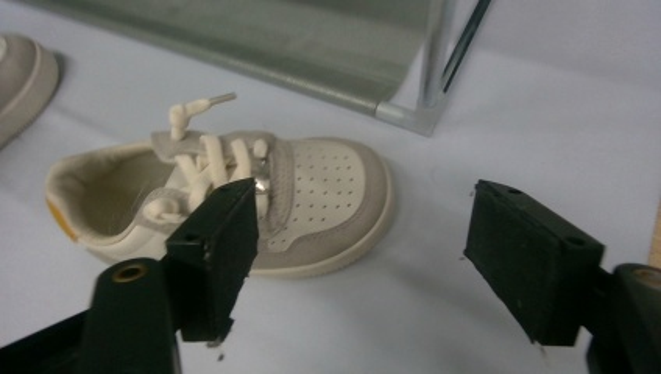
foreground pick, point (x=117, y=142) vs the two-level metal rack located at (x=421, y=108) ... two-level metal rack located at (x=421, y=108)
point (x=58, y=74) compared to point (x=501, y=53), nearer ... point (x=501, y=53)
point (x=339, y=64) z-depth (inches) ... 9.3
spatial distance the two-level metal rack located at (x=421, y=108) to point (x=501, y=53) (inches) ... 3.3
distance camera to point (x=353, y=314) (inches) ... 6.7
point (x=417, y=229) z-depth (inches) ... 7.2
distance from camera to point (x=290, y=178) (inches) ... 6.2
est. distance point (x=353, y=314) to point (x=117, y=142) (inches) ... 8.1
